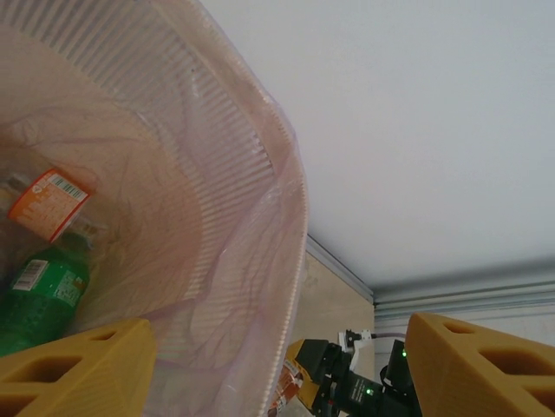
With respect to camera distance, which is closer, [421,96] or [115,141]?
[115,141]

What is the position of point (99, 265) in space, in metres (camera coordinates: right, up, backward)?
(-0.195, -0.066, -0.374)

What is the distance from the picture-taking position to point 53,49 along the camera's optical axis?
0.729 feet

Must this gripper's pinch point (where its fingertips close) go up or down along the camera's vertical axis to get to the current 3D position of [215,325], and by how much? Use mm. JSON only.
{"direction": "down", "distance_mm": 42}

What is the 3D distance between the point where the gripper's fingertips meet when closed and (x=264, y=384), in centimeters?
9.0

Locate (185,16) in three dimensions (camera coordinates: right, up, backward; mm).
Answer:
(-55, 118, -208)

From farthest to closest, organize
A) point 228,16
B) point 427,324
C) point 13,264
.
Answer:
point 228,16, point 13,264, point 427,324

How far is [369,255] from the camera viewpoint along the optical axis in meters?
0.918

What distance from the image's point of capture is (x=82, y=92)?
0.254m

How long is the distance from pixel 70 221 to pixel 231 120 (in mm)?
181

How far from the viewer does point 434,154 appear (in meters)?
0.610

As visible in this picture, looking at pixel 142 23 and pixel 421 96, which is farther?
pixel 421 96

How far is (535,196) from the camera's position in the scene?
65.1 centimetres

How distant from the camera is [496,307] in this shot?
32.06 inches

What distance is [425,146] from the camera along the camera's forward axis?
1.965 feet

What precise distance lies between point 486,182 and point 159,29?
2.125 feet

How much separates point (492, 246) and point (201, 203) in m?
0.773

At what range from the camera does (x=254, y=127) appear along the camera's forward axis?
251mm

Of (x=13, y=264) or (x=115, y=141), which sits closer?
(x=115, y=141)

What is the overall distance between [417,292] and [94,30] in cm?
96.9

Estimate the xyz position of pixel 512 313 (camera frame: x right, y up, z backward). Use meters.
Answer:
(0.562, -0.252, -0.788)

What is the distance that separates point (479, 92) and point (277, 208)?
433mm

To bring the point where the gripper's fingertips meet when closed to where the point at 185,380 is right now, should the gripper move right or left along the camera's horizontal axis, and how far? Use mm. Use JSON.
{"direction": "left", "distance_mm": 52}

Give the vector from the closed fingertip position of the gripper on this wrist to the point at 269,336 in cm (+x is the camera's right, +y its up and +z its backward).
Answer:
(-0.3, -3.7, -9.1)

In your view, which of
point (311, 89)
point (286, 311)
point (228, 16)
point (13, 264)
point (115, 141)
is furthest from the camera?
point (311, 89)

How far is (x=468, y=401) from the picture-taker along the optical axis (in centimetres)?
6.5

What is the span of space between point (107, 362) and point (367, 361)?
0.884 m
